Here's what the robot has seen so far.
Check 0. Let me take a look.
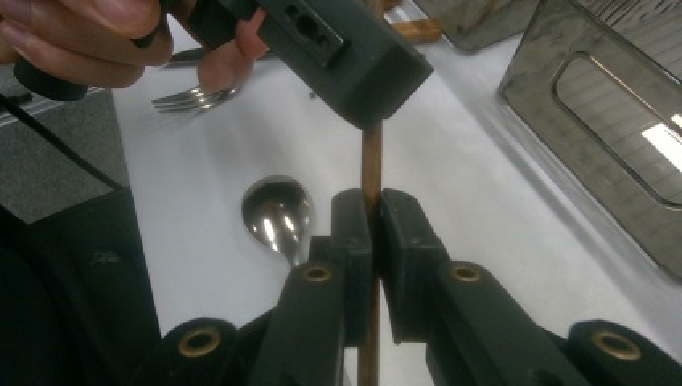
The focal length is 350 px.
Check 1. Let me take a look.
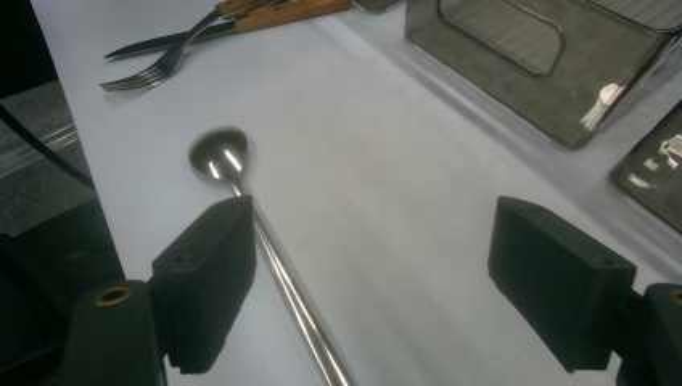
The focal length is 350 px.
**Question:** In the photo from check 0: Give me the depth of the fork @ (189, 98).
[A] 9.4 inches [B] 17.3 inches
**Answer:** A

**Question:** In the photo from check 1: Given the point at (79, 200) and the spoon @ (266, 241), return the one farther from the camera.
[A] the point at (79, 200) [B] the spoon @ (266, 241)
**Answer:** A

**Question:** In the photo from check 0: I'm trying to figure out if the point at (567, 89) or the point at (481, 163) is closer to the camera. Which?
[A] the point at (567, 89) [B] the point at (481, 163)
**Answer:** A

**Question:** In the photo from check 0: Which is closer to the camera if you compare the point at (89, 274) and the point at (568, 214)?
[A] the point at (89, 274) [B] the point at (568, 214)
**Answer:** B

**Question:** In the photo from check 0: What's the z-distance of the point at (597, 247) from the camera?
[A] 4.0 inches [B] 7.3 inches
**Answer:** B

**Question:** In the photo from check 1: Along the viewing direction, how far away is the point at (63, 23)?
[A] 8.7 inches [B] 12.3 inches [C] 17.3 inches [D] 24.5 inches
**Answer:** B

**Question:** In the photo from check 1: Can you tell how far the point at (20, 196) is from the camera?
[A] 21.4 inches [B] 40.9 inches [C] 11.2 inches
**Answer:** B

